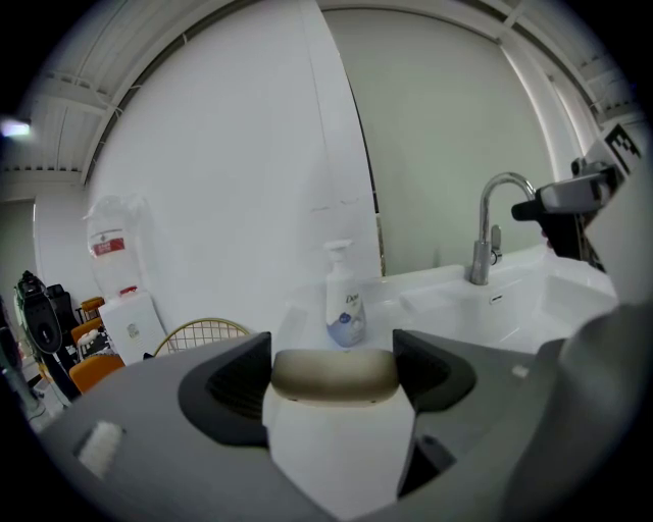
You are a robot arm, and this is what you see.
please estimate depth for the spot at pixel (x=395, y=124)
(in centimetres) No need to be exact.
That's 42 cm.

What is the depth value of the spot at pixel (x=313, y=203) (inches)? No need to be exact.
Roughly 14 in.

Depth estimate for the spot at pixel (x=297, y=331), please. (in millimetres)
Its depth is about 285 mm.

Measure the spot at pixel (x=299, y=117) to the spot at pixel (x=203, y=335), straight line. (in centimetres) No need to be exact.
That's roughly 79 cm.

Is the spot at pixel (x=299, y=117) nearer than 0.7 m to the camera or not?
Yes.

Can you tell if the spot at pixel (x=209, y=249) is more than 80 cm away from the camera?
No.

